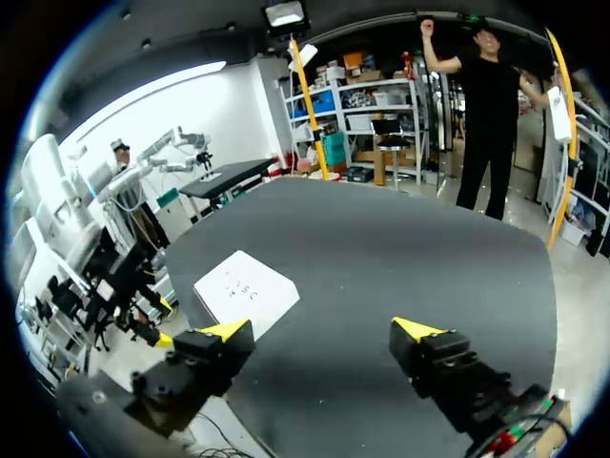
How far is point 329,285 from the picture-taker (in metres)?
0.372

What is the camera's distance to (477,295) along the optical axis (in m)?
0.267

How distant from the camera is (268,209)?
716 millimetres

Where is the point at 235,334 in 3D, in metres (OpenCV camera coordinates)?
(-0.042, 0.045, 0.087)

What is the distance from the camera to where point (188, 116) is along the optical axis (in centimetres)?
212.5

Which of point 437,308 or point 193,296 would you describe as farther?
point 193,296

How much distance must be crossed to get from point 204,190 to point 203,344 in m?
1.594

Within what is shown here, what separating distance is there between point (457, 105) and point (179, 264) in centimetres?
454.2

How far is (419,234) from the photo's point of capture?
43.5 centimetres

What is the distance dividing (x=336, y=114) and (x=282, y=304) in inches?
118.90

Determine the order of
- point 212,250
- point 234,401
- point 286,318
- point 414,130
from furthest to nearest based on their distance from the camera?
point 414,130
point 212,250
point 286,318
point 234,401

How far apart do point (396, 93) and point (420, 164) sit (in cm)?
102.6

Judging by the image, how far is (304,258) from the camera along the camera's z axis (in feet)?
1.480

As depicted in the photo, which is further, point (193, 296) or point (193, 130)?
point (193, 130)

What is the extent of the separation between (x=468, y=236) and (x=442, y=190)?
2.281 m

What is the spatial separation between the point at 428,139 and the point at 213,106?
3.350 m

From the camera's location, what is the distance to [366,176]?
2.622 meters

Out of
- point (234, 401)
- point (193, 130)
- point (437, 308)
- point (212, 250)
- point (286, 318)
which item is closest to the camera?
point (234, 401)

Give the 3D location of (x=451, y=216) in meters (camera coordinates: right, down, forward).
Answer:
(0.367, -0.079, 0.463)

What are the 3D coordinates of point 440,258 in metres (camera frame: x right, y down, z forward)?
(0.254, 0.028, 0.360)

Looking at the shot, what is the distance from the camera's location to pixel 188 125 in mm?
2196

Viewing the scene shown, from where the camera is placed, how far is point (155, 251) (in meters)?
1.554
